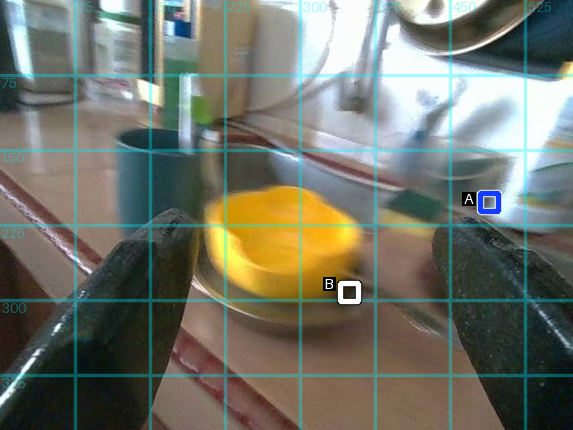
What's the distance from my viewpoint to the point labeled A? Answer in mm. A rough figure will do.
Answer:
531
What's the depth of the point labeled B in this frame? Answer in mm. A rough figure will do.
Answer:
251
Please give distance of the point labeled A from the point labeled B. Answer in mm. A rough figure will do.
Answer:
386
